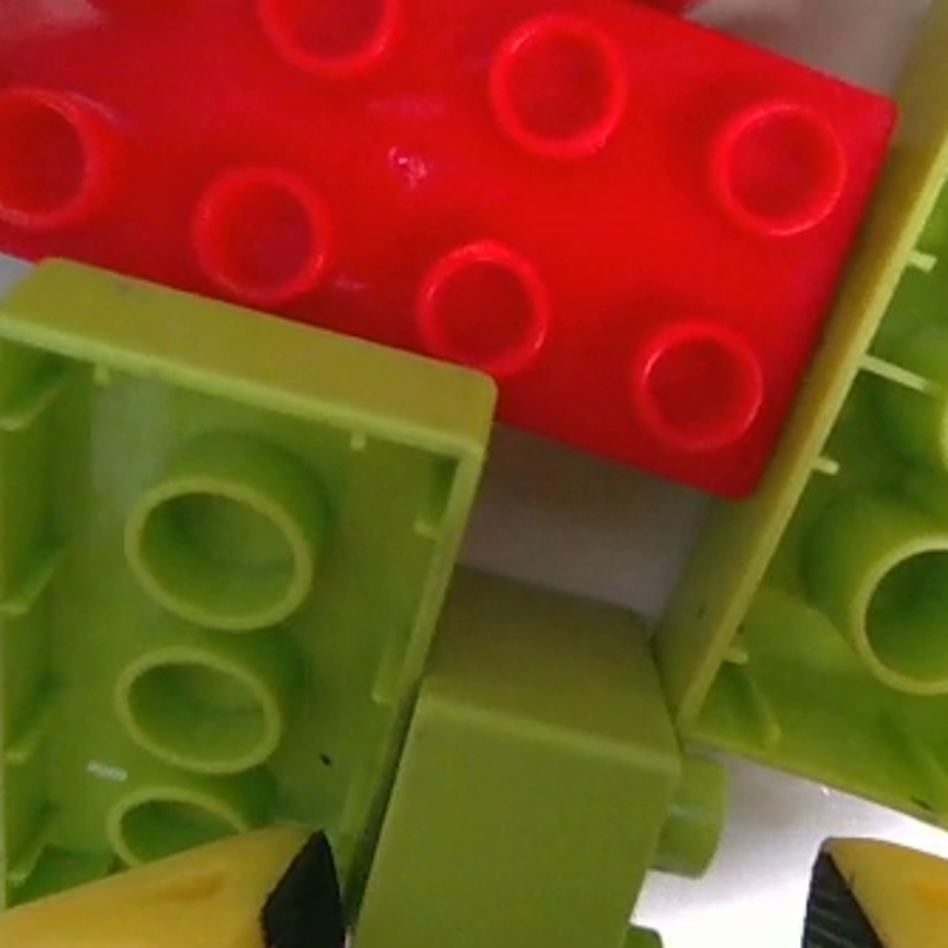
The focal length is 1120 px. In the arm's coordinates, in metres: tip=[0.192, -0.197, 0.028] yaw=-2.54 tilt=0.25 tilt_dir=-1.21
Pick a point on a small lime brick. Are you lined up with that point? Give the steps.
Small lime brick: at (522, 887)
Where the gripper would land: (570, 888)
Gap right in the image ≈ -0.004 m
Gap up in the image ≈ 0.008 m
Image right, in the arm's axes = (cos(yaw), sin(yaw)) = (cos(-2.54), sin(-2.54)) = (-0.824, -0.566)
Image up, in the arm's axes = (-sin(yaw), cos(yaw)) = (0.566, -0.824)
Move = gap right · image right + gap up · image up = -0.004 · (-0.824, -0.566) + 0.008 · (0.566, -0.824) = (0.008, -0.004) m
New position = tip + move = (0.192, -0.197) + (0.008, -0.004) = (0.200, -0.201) m
Length of the move = √(0.008² + (-0.004)²) = 0.009 m
Lined up (within 0.02 m)? 0.009 < 0.02, so yes
